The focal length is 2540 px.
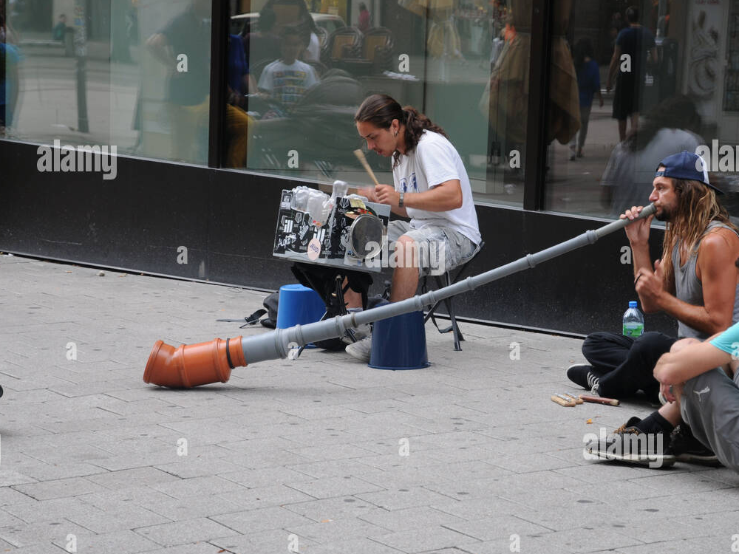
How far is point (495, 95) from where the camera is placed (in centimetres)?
1781

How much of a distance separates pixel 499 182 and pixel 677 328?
8.68ft

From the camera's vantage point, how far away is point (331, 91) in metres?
19.6

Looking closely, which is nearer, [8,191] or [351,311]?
[351,311]

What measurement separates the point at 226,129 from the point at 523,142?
138 inches

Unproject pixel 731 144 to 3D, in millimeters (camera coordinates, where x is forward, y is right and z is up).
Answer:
(15608, 2231, 817)

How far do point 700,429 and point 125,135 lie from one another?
12.3 metres

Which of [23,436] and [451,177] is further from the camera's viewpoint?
[451,177]

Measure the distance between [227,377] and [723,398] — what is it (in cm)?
399

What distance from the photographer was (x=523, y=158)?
57.2ft

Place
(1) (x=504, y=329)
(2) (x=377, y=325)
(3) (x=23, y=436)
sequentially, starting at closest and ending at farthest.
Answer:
(3) (x=23, y=436), (2) (x=377, y=325), (1) (x=504, y=329)

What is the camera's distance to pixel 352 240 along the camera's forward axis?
1403 cm

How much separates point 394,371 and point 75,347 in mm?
2072

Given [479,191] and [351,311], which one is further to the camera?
[479,191]

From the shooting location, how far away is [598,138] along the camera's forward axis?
656 inches

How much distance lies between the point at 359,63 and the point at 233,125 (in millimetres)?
1473

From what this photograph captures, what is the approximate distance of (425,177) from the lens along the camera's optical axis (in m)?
14.9

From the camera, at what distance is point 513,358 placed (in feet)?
49.6

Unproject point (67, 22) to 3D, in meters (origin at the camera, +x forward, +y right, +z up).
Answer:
(22.29, -2.64, 2.23)

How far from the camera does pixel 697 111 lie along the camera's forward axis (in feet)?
52.2

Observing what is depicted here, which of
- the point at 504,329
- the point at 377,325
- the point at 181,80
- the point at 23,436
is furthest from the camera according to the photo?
the point at 181,80

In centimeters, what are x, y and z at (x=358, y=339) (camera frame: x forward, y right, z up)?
(1486, -6, -37)

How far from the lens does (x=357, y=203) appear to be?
14114mm
